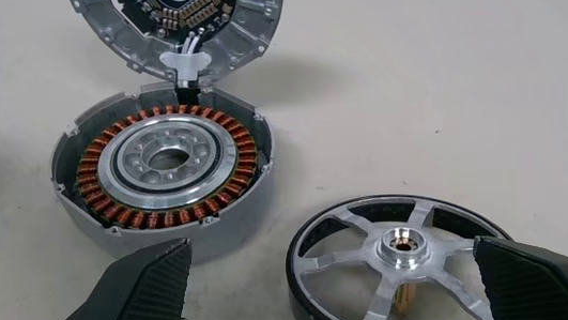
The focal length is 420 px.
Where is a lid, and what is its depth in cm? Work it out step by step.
Location: (187, 13)
Edges: (83, 16), (279, 16)
Size in pixels = 279 - 83 = 196 px
True size ≈ 8.7 cm
Distance = focal length * true size / size in pixels = 420 * 8.7 / 196 = 18.6 cm
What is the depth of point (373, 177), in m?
0.206
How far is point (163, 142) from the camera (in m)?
0.188
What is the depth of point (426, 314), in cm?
16.0
